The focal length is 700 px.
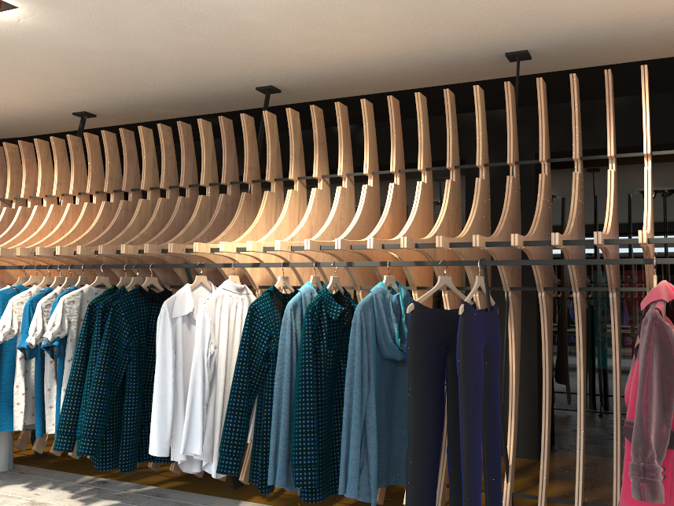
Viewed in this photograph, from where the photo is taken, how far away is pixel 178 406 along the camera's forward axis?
3904mm

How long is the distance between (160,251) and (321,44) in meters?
1.60

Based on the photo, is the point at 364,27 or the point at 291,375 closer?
the point at 291,375

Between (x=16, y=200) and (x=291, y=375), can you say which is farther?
(x=16, y=200)

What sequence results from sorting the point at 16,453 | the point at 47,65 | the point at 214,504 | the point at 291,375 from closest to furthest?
the point at 291,375
the point at 214,504
the point at 47,65
the point at 16,453

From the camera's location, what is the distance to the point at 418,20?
380 cm

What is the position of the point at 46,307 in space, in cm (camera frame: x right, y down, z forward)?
(-182, 34, 442)

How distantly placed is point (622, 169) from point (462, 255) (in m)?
2.88

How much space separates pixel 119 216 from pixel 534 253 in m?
3.14

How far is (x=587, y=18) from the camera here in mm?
3716

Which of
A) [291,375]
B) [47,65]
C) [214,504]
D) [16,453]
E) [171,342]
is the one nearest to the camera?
[291,375]

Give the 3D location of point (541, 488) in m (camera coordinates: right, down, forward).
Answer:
(1.07, 1.23, 3.68)

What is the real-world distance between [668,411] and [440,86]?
10.7ft

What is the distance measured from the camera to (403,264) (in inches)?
142

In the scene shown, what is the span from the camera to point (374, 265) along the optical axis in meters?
3.67

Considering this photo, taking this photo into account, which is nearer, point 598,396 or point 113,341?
point 113,341

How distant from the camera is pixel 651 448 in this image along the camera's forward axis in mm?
2684

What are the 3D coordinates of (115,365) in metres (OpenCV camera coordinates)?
(-1.29, 0.65, 4.10)

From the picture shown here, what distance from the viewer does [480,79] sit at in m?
4.79

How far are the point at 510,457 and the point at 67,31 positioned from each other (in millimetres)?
3504

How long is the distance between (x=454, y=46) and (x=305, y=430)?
241 centimetres

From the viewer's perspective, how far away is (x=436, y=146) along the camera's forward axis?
6.20 m

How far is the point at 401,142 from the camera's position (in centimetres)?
443
